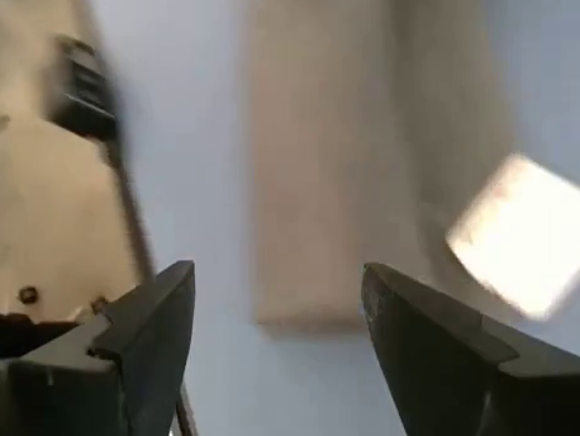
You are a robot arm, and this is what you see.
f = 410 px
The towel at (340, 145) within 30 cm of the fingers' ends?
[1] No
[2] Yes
[2] Yes
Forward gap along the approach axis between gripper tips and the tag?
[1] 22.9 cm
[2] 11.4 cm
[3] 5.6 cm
[3] 5.6 cm
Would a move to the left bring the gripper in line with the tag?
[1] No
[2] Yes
[1] No
